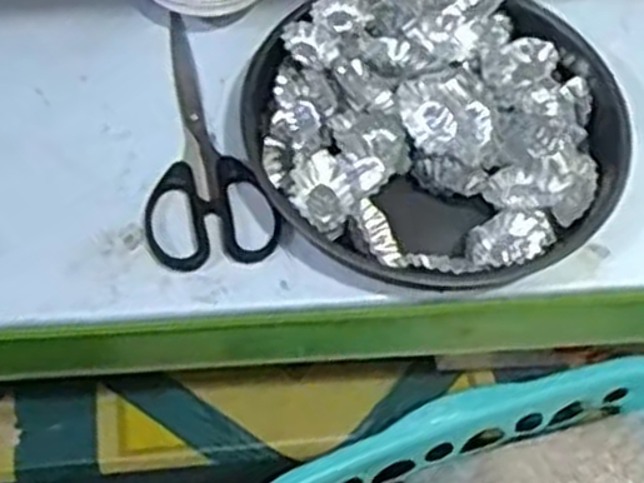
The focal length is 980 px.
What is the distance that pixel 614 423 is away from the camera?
630 mm

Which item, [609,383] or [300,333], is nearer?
[300,333]

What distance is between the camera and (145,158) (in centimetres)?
57.2

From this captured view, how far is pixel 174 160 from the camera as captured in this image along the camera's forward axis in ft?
1.86

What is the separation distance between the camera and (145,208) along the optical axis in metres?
0.56

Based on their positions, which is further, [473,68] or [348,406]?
[348,406]

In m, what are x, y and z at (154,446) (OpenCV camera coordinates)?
(-0.107, 0.130, 0.623)

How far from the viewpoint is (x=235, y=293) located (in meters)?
0.53

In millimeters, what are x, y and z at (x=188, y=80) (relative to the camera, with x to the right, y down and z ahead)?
(-83, -100, 602)

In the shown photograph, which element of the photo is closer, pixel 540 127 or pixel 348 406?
pixel 540 127

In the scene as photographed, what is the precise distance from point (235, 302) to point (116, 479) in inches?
6.91

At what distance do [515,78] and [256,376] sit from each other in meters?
0.25

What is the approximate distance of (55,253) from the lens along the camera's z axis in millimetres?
535

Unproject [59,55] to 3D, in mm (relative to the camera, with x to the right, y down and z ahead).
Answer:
(-165, -117, 607)

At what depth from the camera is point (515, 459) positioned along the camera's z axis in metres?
0.61

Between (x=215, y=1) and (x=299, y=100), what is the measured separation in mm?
87

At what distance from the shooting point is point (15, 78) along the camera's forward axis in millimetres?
595

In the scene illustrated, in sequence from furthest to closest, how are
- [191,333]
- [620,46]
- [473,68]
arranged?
[620,46], [473,68], [191,333]

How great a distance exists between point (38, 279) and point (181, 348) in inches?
3.41

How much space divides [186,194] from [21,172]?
0.323 feet

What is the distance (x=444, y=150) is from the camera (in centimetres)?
56.8

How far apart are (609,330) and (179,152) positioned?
0.27 meters

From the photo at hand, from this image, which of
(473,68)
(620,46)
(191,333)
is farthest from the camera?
(620,46)
